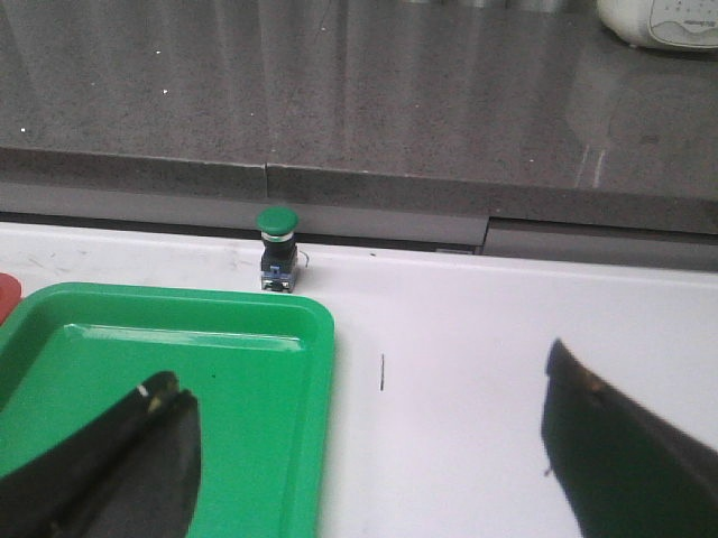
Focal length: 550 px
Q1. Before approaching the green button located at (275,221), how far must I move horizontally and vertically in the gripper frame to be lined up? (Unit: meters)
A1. left 0.078 m, down 0.073 m

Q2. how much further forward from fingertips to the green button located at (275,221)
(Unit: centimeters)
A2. around 37.5 cm

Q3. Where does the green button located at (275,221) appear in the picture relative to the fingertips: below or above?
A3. above

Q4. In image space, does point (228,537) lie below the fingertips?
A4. yes

